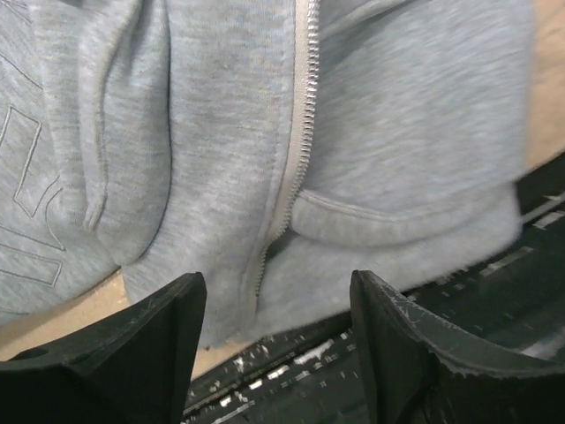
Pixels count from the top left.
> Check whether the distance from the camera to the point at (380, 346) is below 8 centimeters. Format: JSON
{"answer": false}
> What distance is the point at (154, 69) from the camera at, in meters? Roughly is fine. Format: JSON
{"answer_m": 0.14}
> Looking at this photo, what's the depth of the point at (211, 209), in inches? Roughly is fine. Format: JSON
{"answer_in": 6}
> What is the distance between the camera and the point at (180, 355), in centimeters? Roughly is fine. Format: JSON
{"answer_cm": 12}
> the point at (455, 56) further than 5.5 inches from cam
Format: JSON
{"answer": true}
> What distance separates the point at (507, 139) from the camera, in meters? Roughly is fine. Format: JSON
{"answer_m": 0.17}
